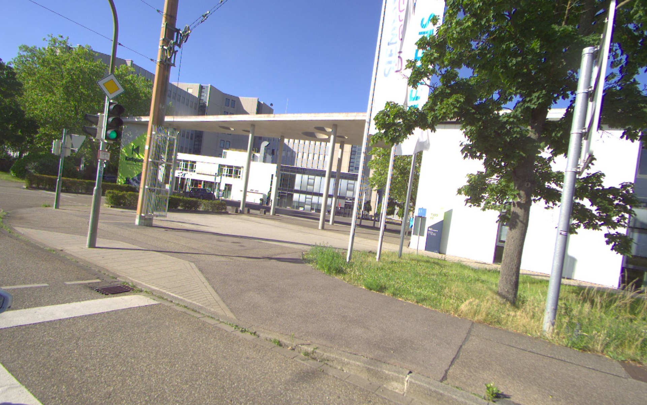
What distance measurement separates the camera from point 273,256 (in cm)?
915

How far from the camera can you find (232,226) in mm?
18465

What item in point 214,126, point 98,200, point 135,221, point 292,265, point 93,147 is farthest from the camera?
point 93,147

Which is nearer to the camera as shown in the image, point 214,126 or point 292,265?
point 292,265

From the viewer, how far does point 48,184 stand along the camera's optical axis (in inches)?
1044

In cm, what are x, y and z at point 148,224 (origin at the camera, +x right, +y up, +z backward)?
(-636, -45, -1195)

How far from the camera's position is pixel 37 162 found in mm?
31407

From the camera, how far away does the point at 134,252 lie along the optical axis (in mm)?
7606

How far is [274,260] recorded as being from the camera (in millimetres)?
8595

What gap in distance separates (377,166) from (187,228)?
27664 millimetres

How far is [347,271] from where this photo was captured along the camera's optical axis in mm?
8205

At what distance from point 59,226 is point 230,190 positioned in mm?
69109

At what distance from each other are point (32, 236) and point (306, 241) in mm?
9591

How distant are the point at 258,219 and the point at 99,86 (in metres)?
19.8

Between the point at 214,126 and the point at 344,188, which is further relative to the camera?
the point at 344,188

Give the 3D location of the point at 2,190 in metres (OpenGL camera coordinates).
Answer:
(-20.77, 1.29, -21.44)

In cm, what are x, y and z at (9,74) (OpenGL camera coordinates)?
(-3024, 1261, -3190)

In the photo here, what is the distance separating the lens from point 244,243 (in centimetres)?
1107

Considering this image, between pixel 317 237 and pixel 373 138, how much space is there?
12.6 metres

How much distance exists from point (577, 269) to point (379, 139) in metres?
15.1

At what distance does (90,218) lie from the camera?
12.6 metres

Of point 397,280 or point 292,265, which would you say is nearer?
point 292,265

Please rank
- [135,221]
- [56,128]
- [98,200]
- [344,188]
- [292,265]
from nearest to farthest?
1. [292,265]
2. [135,221]
3. [98,200]
4. [56,128]
5. [344,188]
